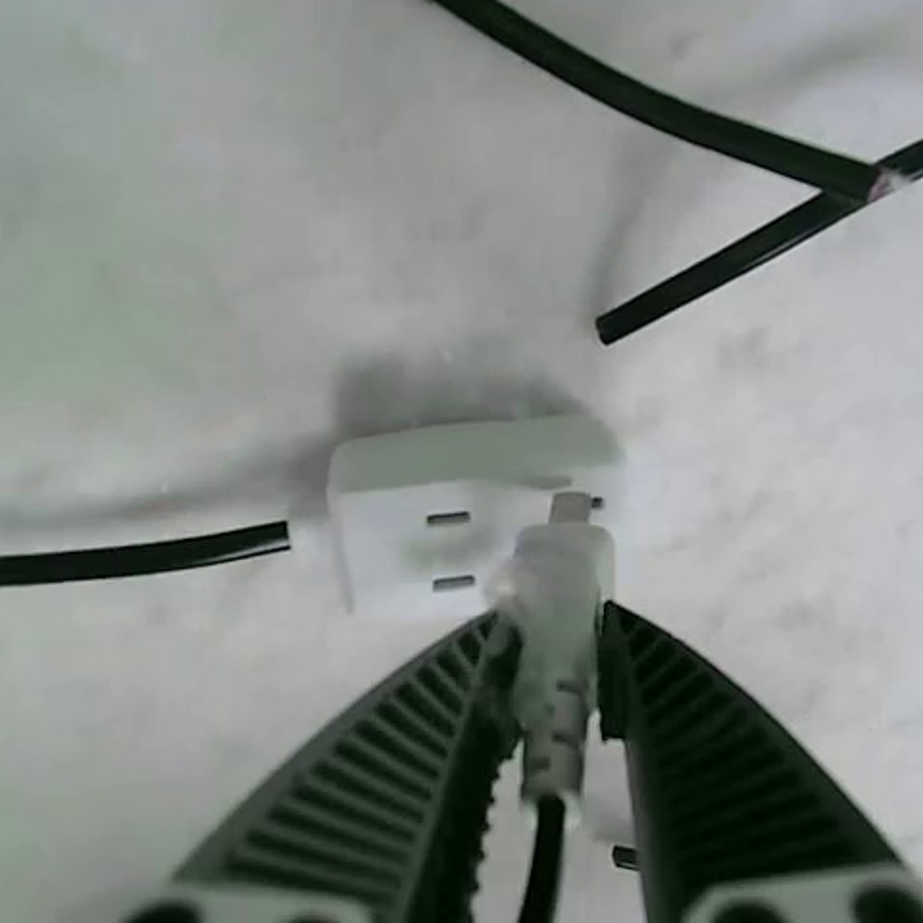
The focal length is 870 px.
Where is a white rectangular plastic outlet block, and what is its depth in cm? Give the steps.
Pixel: (435, 500)
Endpoints: (335, 531), (618, 509)
Span in pixels = √((618 − 335)² + (531 − 509)²) = 284 px
Real span ≈ 4.9 cm
Distance = focal length × real span / span in pixels = 870 × 4.9 / 284 = 15.0 cm
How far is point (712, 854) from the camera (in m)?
0.08
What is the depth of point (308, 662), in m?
0.17
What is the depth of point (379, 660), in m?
0.17
